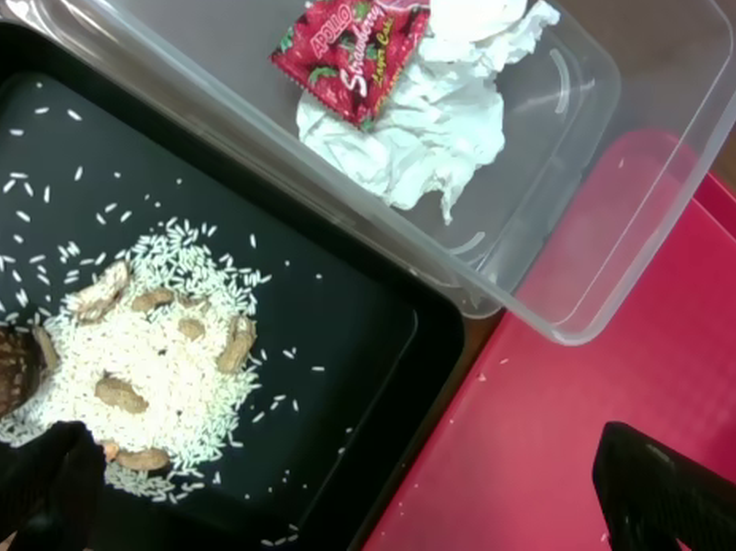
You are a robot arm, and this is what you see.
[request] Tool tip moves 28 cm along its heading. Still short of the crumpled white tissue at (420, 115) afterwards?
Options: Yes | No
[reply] No
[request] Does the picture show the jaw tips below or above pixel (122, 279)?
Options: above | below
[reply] below
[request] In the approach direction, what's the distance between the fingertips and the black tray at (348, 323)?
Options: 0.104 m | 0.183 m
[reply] 0.183 m
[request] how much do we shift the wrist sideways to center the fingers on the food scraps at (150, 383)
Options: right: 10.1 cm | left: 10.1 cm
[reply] left: 10.1 cm
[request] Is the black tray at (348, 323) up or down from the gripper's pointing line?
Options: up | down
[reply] down
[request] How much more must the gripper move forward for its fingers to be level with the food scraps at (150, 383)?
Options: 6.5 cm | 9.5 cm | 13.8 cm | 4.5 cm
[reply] 13.8 cm
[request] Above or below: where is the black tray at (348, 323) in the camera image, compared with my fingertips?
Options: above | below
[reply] above
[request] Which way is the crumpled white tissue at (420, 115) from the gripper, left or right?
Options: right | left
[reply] right
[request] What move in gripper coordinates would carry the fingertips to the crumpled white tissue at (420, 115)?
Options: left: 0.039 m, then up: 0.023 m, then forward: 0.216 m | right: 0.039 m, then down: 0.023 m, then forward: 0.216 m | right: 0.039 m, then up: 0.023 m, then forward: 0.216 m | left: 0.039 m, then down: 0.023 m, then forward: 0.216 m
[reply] right: 0.039 m, then up: 0.023 m, then forward: 0.216 m
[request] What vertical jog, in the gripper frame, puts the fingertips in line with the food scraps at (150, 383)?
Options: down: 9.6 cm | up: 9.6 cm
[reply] down: 9.6 cm
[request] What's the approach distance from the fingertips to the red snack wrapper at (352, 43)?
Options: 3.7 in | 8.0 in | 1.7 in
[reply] 8.0 in
